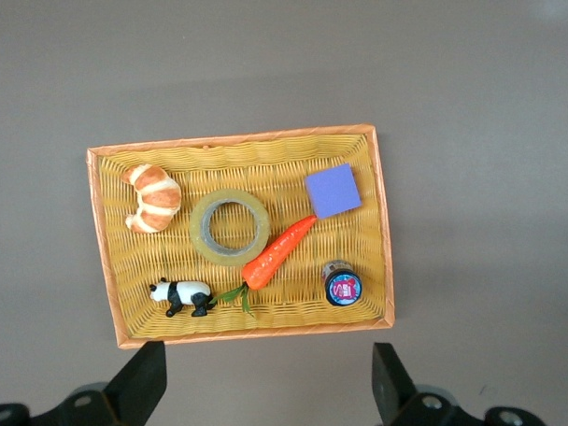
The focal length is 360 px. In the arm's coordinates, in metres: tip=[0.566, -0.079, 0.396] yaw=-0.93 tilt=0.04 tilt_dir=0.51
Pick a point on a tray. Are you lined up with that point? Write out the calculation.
Tray: at (241, 136)
Spot straight below the gripper: (283, 258)
Error right in the image ≈ -0.053 m
Error up in the image ≈ 0.170 m
Image right, in the arm's axes = (cos(yaw), sin(yaw)) = (cos(-0.93), sin(-0.93)) = (0.598, -0.802)
Image up, in the arm's axes = (-sin(yaw), cos(yaw)) = (0.802, 0.598)
Move = error right × image right + error up × image up = -0.053 × (0.598, -0.802) + 0.170 × (0.802, 0.598) = (0.105, 0.144) m
Goal = tip + move = (0.566, -0.079) + (0.105, 0.144) = (0.671, 0.065) m
Length of the move = √(0.105² + 0.144²) = 0.178 m
Lined up (within 0.02 m)? 0.178 ≥ 0.02, so no
